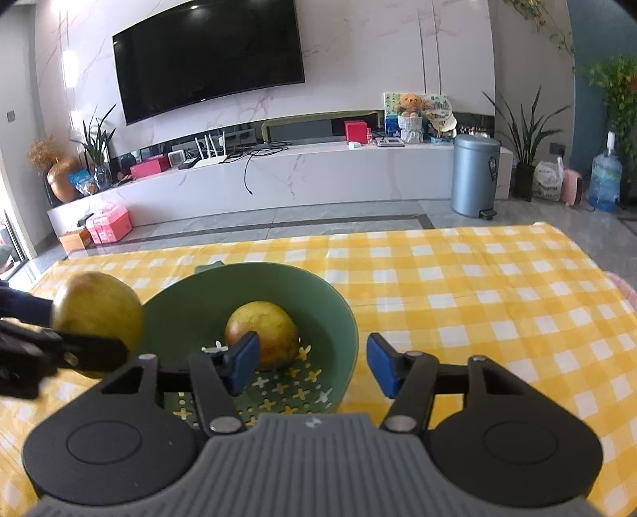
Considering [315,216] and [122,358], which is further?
[315,216]

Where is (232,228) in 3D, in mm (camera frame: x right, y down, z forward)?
(-432, -211, 1542)

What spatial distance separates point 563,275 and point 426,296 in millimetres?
231

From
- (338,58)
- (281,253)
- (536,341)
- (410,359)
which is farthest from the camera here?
(338,58)

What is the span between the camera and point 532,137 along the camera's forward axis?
1.370 m

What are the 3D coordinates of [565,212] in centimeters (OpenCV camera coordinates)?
(158.9, -35.7, 136.0)

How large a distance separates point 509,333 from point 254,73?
171.5 cm

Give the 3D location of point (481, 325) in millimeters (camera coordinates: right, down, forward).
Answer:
(183, 62, 285)

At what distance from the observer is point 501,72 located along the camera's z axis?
4.307ft

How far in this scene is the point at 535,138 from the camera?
1.324 metres

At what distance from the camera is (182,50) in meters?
1.289

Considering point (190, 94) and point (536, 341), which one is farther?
point (190, 94)

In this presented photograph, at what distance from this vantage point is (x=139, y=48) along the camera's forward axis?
1.245 metres

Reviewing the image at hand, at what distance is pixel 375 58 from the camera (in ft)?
4.550

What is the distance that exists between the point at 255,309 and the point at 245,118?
1.722m

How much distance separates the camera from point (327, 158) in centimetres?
152.1

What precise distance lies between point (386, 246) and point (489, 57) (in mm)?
1827

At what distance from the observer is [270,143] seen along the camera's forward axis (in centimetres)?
176.1

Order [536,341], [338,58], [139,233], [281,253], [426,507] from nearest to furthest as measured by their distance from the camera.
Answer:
1. [426,507]
2. [536,341]
3. [281,253]
4. [338,58]
5. [139,233]

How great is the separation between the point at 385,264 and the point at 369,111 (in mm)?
1528

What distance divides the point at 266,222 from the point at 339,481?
1.555 meters

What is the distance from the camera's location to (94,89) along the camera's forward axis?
143.0 cm

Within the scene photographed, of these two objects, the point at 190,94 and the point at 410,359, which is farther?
the point at 190,94
